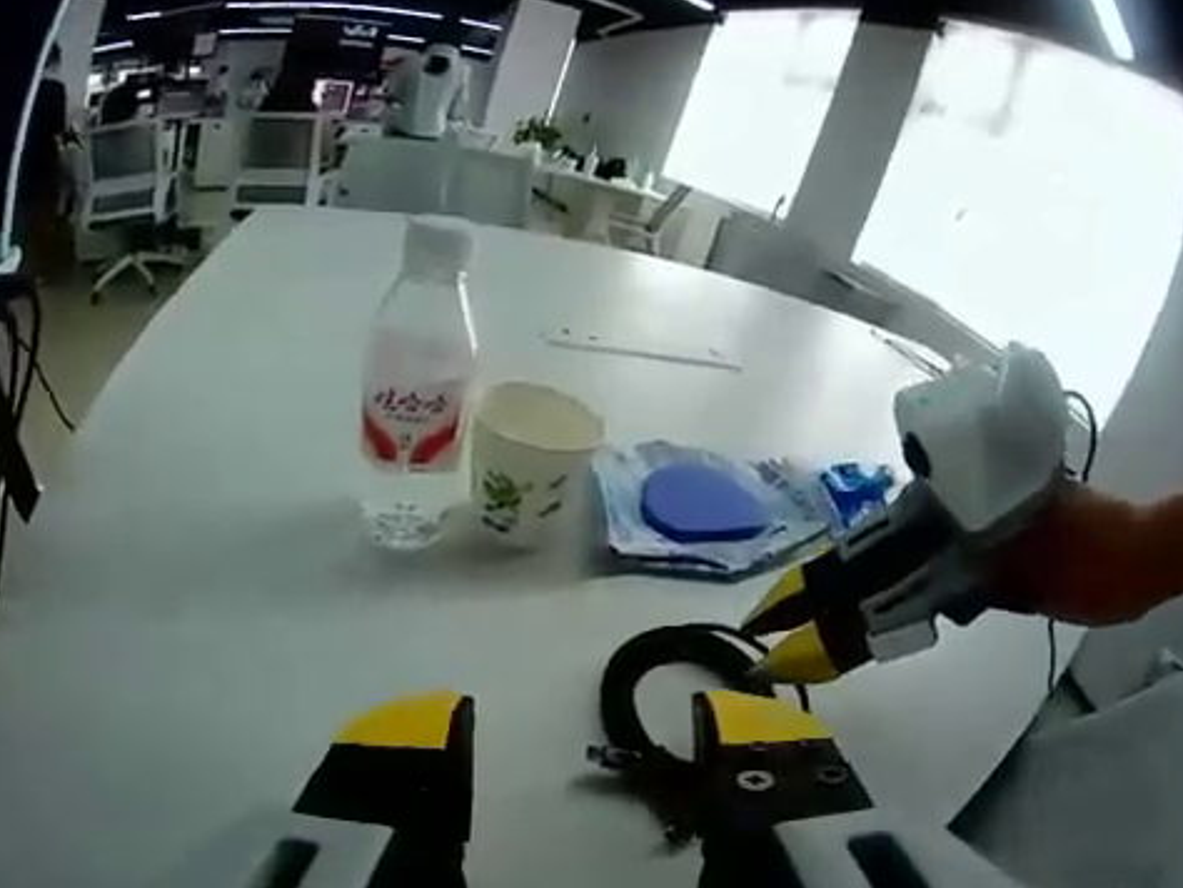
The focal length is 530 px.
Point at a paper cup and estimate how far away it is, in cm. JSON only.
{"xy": [522, 510], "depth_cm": 28.6}
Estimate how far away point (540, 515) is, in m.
0.29
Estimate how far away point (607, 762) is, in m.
0.20
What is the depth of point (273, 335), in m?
0.43
